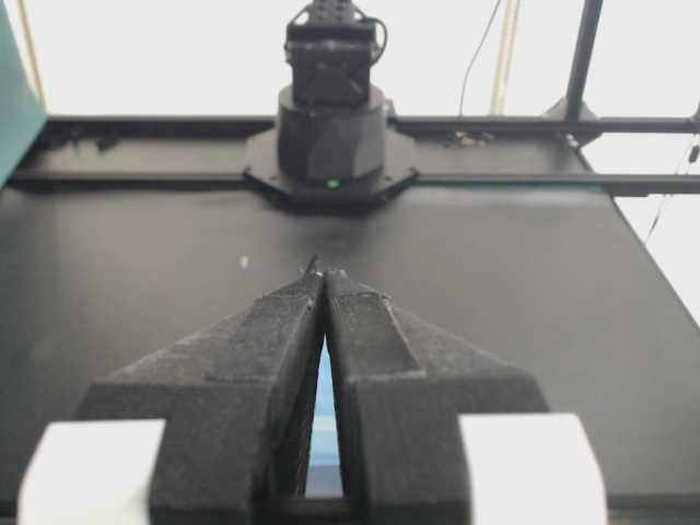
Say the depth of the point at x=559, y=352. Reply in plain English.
It's about 53 centimetres away.

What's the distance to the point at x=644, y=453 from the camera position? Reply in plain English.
The point at x=644, y=453 sits about 44 centimetres away.

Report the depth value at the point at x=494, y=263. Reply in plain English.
64 centimetres.

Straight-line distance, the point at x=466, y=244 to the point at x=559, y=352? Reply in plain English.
My estimate is 17 centimetres.

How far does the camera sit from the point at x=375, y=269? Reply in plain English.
About 63 centimetres.

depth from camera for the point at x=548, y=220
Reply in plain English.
The point at x=548, y=220 sits about 71 centimetres away.

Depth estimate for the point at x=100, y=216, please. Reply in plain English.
Maybe 71 centimetres.

